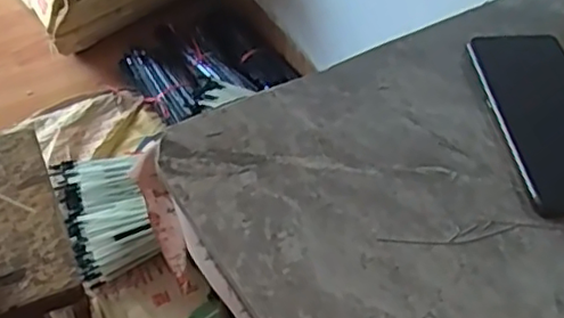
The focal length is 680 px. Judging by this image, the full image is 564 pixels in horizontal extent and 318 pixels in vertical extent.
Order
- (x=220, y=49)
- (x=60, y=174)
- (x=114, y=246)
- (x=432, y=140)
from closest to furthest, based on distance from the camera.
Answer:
(x=432, y=140) → (x=114, y=246) → (x=60, y=174) → (x=220, y=49)

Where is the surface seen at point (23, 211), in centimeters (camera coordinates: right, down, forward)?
(-27.0, 5.5, 71.1)

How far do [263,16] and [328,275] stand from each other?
50.82 inches

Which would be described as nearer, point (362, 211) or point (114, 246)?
point (362, 211)

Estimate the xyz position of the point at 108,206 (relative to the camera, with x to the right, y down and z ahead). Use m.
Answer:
(-0.318, 0.088, 1.250)

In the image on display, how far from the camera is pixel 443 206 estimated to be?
43.7cm

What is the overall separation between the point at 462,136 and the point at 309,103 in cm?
11.1

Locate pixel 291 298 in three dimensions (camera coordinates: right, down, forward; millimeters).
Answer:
(5, 79, 385)

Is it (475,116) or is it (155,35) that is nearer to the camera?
(475,116)

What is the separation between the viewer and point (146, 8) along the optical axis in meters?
1.652

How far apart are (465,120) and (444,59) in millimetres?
59

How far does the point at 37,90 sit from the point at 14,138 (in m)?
0.850

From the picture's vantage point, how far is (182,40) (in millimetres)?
1731

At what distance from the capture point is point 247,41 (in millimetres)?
1658

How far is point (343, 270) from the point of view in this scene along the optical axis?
39.8cm

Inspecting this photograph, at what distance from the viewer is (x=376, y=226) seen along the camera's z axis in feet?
1.380

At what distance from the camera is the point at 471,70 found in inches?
20.40

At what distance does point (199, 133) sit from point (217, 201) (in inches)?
2.22

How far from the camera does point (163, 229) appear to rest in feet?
1.747

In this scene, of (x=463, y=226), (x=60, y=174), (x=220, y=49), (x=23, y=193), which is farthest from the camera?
(x=220, y=49)

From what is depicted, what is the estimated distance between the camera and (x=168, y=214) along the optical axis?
526 mm

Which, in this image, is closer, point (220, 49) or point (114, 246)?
point (114, 246)

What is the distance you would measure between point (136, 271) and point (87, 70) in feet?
1.900
